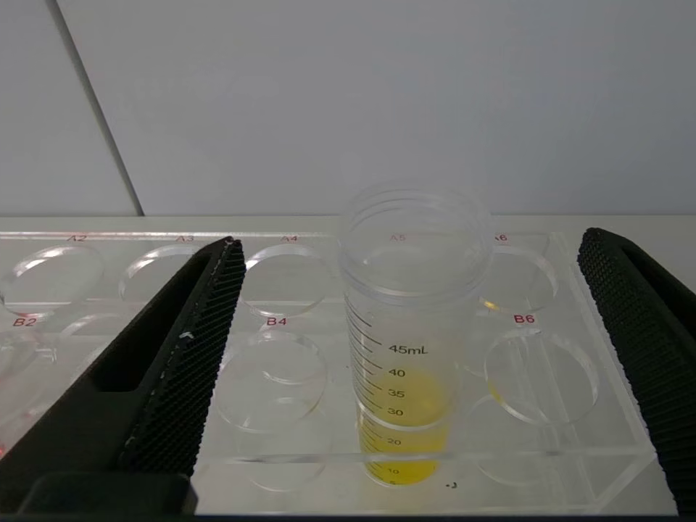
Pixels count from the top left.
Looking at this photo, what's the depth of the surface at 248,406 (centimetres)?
About 18.7 centimetres from the camera.

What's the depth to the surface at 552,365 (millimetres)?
Around 202 millimetres.

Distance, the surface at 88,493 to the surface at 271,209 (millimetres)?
That's roughly 235 millimetres.

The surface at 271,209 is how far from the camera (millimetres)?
Maybe 289 millimetres.

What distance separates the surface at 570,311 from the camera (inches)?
Roughly 8.8 inches.

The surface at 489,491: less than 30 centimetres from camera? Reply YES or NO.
YES

